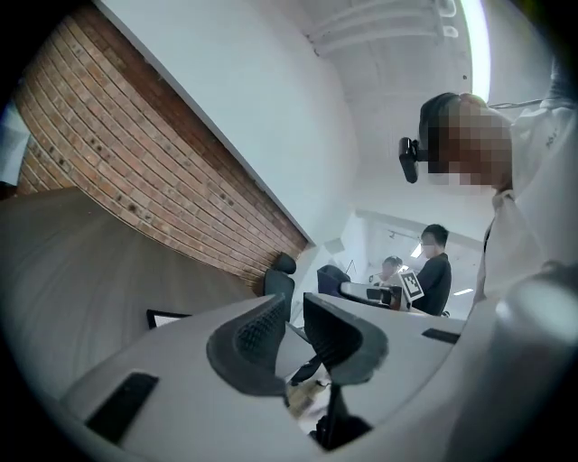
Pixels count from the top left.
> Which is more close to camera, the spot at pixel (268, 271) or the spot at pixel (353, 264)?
The spot at pixel (268, 271)
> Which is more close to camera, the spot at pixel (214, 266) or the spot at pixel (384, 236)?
The spot at pixel (214, 266)
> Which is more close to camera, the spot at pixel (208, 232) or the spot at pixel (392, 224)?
The spot at pixel (208, 232)
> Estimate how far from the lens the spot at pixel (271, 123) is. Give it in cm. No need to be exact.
75 centimeters
